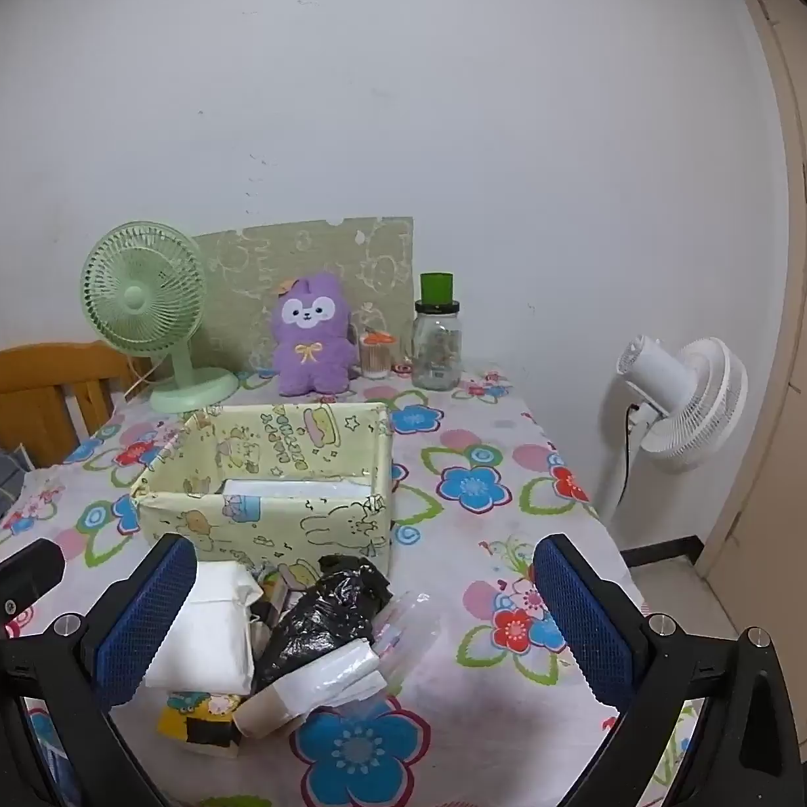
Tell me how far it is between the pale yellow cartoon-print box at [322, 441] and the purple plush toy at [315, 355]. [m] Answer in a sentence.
I get 0.275 metres.
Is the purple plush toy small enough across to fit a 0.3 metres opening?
yep
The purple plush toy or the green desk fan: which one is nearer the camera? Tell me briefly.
Looks like the green desk fan.
